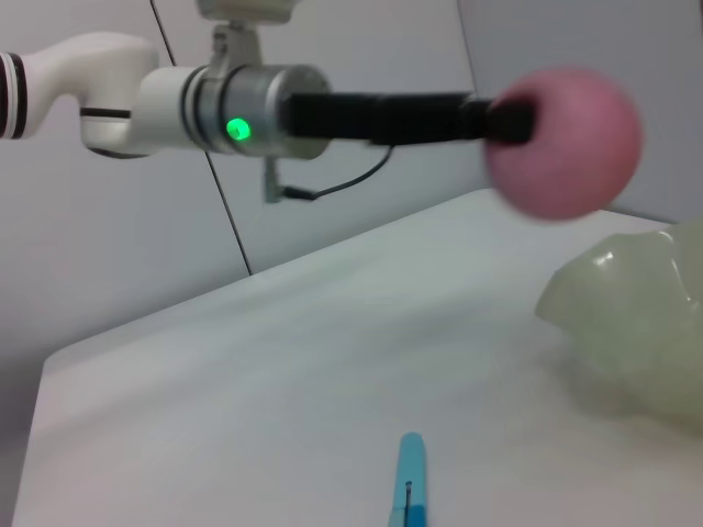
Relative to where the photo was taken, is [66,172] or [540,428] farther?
[66,172]

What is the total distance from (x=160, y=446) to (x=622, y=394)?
12.90 inches

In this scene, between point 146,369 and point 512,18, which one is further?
point 512,18

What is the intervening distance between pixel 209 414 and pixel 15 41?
0.459m

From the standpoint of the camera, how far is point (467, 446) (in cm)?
40.3

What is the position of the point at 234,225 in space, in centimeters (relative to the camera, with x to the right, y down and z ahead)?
(-15.8, -5.0, 84.6)

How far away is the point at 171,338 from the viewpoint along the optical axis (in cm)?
70.3

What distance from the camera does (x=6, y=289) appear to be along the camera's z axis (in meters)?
0.742

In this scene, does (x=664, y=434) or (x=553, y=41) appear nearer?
(x=664, y=434)

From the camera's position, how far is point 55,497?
0.475 m

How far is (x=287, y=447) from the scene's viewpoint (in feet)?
1.490

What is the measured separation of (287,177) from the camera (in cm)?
85.0

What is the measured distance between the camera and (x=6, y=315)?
2.453 ft

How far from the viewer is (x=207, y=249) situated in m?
0.836

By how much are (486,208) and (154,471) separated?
523 mm

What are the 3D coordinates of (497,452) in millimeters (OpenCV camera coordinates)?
(80, 110, 390)

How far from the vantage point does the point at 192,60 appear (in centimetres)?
77.6

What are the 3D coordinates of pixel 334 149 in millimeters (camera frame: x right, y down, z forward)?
(-32, -149, 863)

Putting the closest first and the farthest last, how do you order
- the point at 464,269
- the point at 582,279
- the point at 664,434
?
the point at 664,434 < the point at 582,279 < the point at 464,269

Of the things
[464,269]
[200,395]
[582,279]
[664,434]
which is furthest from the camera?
[464,269]

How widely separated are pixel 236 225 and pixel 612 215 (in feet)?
1.459

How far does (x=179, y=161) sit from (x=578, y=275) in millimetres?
514

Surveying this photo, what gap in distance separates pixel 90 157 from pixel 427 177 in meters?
0.430
